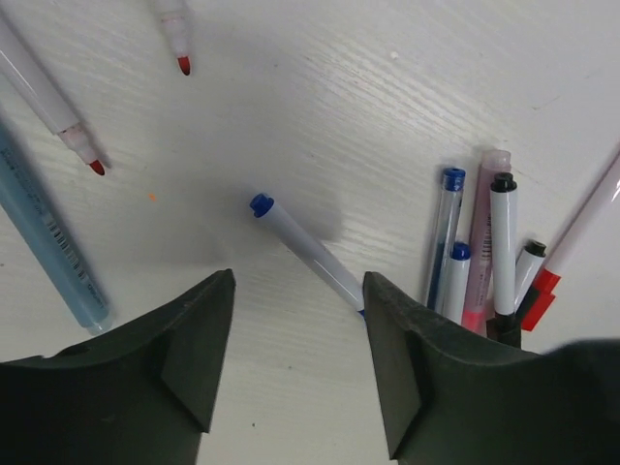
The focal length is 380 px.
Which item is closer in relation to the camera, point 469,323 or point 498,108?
point 498,108

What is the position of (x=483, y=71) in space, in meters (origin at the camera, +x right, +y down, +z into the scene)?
(0.065, -0.063, 0.143)

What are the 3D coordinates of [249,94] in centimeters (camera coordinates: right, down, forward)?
(-2.2, -4.9, 13.0)

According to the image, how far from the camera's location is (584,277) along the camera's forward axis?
208 mm

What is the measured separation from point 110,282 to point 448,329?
13.0 cm

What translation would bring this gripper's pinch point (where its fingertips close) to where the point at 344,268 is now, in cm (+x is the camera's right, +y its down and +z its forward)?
(2.0, -0.2, 2.0)

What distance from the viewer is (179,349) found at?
9.1 cm

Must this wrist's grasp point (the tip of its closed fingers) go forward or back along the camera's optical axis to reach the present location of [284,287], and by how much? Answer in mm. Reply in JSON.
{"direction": "forward", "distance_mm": 21}

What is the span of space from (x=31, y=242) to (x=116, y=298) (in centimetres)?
3.8

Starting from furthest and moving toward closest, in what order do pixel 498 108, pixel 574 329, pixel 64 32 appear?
pixel 574 329 → pixel 498 108 → pixel 64 32

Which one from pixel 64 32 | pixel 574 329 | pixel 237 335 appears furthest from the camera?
pixel 574 329

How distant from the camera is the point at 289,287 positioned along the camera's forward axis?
0.17 meters

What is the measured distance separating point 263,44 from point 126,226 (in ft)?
0.27

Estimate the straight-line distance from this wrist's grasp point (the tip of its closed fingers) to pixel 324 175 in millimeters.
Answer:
42

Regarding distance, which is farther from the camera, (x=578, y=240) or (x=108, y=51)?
(x=578, y=240)

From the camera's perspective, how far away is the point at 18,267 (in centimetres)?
14.1

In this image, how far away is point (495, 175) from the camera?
0.15 metres

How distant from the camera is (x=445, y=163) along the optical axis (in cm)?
15.8

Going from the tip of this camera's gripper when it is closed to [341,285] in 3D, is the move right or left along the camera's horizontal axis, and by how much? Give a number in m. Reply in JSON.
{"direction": "right", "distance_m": 0.019}

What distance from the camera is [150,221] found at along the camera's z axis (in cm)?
14.4

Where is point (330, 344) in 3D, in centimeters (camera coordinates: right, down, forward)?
(0.9, 5.4, 19.2)

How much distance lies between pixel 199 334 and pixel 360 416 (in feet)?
0.51

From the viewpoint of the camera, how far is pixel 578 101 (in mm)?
157

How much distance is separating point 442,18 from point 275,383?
7.02 inches

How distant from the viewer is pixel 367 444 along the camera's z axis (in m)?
0.24

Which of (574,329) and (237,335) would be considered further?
(574,329)

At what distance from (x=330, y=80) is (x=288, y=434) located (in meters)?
0.19
